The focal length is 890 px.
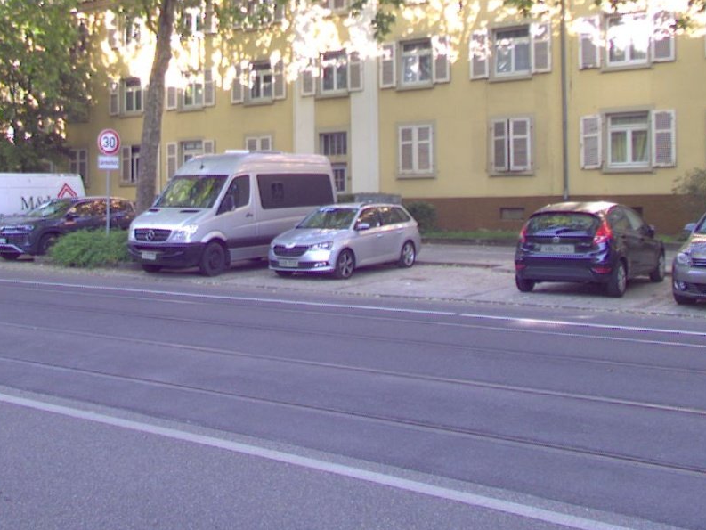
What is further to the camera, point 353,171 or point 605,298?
point 353,171

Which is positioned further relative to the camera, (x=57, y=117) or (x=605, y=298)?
(x=57, y=117)

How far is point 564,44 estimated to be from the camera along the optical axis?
90.9ft

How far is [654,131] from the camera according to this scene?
26577 mm

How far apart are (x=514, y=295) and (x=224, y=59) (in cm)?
2227

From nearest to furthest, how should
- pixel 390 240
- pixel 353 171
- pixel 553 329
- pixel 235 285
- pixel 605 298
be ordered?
pixel 553 329, pixel 605 298, pixel 235 285, pixel 390 240, pixel 353 171

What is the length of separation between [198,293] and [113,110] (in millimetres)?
25418

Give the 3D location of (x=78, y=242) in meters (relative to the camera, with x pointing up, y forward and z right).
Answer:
(0.49, 20.64, -6.54)

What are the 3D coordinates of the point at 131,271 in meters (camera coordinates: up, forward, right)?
(-0.15, 19.33, -4.91)

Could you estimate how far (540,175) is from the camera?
28417mm

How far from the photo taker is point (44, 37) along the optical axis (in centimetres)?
3429

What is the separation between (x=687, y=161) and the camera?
1033 inches

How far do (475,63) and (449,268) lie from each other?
36.7 feet

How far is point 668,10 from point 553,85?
148 inches

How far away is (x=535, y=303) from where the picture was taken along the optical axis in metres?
14.3

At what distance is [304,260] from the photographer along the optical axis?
1728cm

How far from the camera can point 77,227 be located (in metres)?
23.0

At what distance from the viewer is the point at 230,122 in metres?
34.6

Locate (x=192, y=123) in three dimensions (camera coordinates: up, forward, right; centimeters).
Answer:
(563, 3562, -658)

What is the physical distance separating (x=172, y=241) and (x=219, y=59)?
18.7 m

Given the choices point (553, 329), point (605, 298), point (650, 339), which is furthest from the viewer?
point (605, 298)

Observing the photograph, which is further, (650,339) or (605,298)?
(605,298)

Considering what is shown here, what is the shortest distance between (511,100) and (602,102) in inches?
109
